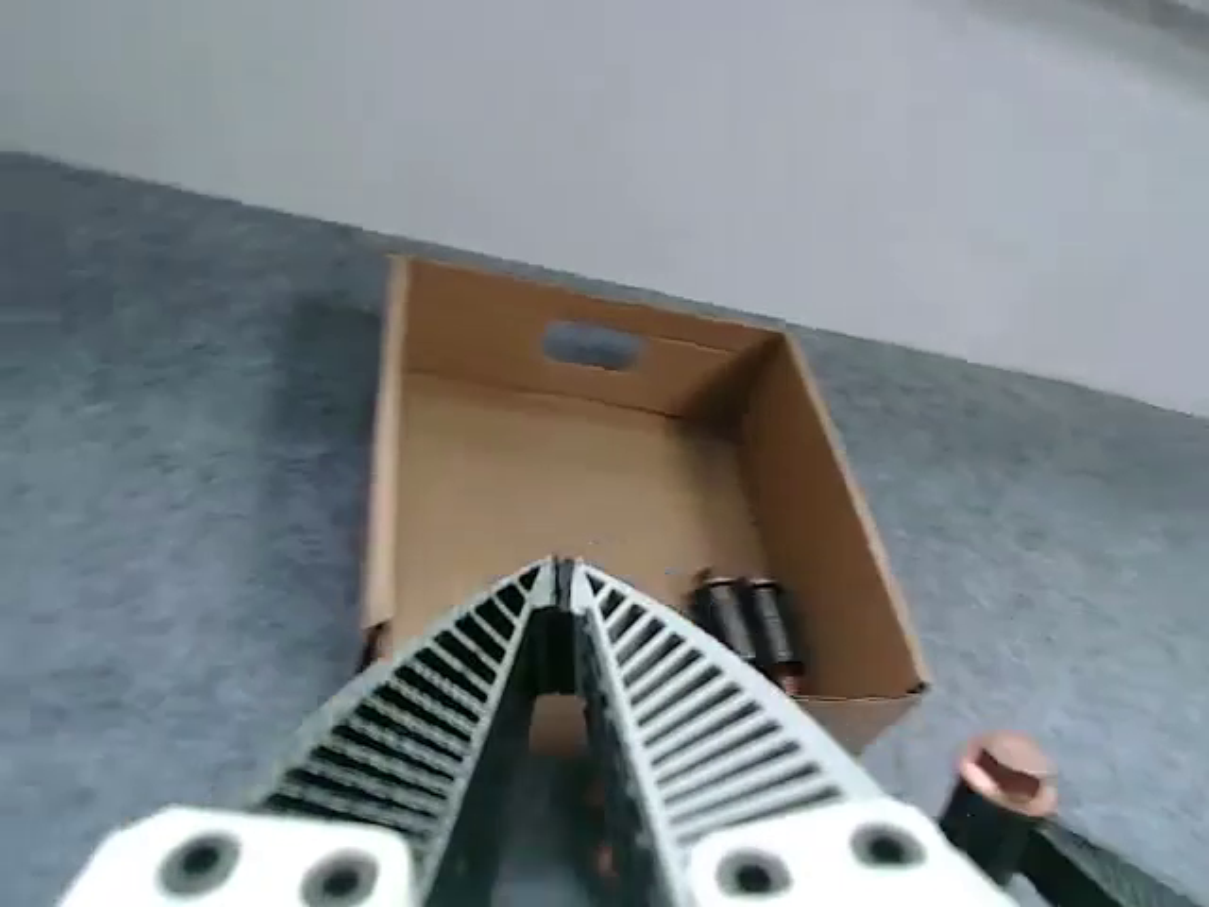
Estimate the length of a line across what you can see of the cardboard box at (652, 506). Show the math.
Real size ≈ 18.5 cm
Opposite edges: (374, 448), (882, 555)
Apparent size = √((882 - 374)² + (555 - 448)²) = 519 px
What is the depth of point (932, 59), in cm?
44.4
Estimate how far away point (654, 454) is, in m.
0.424
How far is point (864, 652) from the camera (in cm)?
30.7
